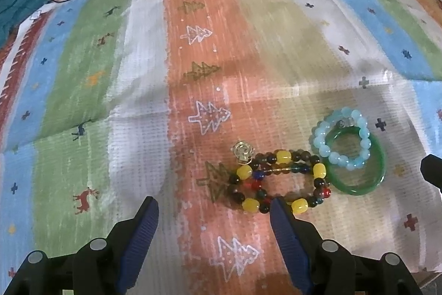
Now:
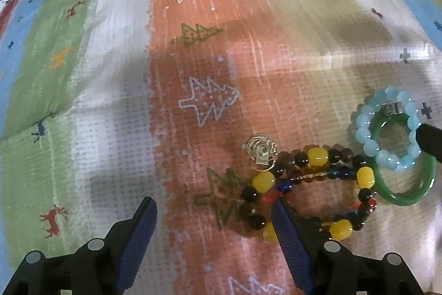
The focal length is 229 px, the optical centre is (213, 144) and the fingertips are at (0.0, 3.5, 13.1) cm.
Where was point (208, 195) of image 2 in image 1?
[206, 179]
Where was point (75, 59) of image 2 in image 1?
[108, 81]
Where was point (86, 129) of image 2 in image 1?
[120, 132]
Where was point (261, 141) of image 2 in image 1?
[243, 146]
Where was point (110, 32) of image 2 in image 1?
[136, 63]
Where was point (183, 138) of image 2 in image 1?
[190, 142]
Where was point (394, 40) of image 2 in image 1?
[354, 71]
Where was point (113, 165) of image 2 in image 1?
[140, 158]
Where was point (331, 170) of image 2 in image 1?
[294, 166]
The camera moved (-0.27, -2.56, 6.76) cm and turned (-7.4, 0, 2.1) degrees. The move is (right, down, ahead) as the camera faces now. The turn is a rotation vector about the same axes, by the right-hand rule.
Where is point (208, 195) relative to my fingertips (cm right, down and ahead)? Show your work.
In image 1: (206, 179)
Lens distortion: small
Corrected for the turn = (206, 179) rotated by (7.4, 0, -2.1) degrees = (207, 149)
Shift in y = 149 - 195 = -46 px
Pixels from centre = 149 - 144 = 5 px
Depth = (focal length · move down - pixels from centre · move ahead) / shift = (229 · (-2.56) - 5 · 6.76) / (-46) = (-586.24 - 33.8) / (-46) = -620.04 / (-46) = 13.5 cm
Right of the camera = (x - centre x) · depth / focal length = (208 - 213) · 13.5 / 229 = -0.3 cm
Down from the camera = (y - centre y) · depth / focal length = (195 - 144) · 13.5 / 229 = 3.0 cm
From the fingertips = (right, down, depth) - fingertips = (-0.3, 3.0, 13.5) - (0.0, 3.5, 13.1) = (-0.3, -0.5, 0.4) cm
Between the fingers? maybe
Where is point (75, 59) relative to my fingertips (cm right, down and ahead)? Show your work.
In image 1: (108, 81)
Lens distortion: too large to triangulate
Depth by eye ≈ 17.8 cm
Right of the camera ≈ -13.1 cm
Down from the camera ≈ -8.1 cm
From the fingertips = (right, down, depth) - fingertips = (-13.1, -8.1, 17.8) - (0.0, 3.5, 13.1) = (-13.1, -11.6, 4.7) cm
Between the fingers? no
